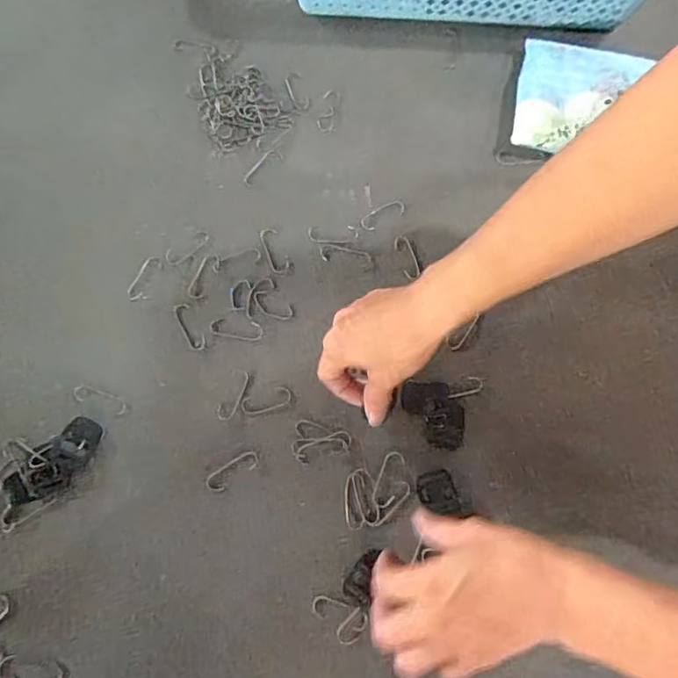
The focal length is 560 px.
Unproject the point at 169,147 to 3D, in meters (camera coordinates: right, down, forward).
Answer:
(-0.155, -0.175, 0.507)

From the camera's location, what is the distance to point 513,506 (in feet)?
1.420

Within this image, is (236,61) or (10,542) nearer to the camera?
(10,542)

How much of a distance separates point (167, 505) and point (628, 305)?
1.334 feet

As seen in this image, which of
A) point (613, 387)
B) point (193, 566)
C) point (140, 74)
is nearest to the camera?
point (193, 566)

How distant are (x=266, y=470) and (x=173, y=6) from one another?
46.0cm

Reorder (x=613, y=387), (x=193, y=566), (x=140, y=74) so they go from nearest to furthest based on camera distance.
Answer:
(x=193, y=566), (x=613, y=387), (x=140, y=74)

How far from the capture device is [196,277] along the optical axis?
1.564 ft

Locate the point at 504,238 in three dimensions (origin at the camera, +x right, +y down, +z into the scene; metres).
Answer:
(0.096, -0.058, 0.322)

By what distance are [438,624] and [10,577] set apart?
1.056 feet

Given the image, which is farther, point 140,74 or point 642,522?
point 140,74

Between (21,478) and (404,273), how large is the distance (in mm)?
349

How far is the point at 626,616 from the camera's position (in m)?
0.264

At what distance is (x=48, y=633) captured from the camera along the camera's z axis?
0.408m

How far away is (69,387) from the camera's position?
44.9 centimetres

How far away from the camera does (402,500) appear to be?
429mm

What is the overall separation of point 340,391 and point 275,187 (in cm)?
19.9

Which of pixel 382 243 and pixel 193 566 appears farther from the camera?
pixel 382 243

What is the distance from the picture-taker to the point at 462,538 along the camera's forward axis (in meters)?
0.343

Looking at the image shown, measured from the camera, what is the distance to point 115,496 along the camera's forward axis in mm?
430

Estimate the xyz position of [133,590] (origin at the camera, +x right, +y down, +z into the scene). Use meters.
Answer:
(-0.152, 0.187, 0.413)

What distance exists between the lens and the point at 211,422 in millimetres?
444

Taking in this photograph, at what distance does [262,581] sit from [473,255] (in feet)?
0.919
